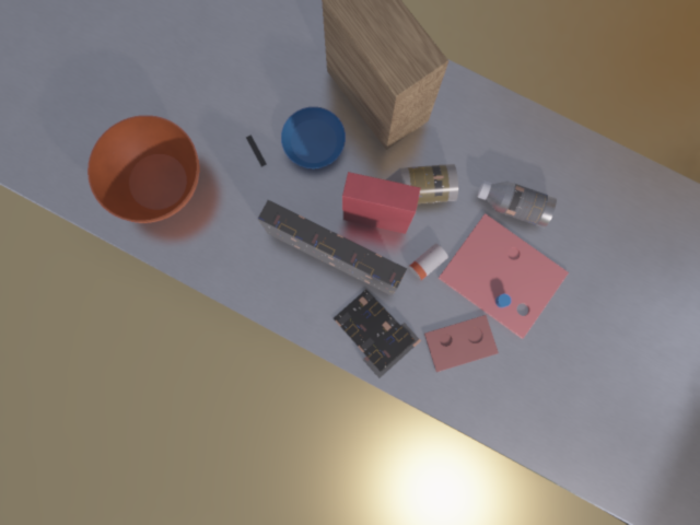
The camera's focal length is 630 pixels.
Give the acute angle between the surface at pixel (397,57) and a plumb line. Around 90°
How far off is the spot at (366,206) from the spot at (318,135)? Around 8.9 inches
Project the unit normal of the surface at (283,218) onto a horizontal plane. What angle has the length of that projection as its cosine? Around 90°
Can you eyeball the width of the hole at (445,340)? Around 0.9 inches
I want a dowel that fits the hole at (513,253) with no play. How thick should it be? Around 0.8 inches
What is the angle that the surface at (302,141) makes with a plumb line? Around 90°
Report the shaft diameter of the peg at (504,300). Around 0.9 inches
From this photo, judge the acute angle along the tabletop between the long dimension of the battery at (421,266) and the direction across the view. Around 40°
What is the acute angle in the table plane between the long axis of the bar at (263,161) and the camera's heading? Around 29°
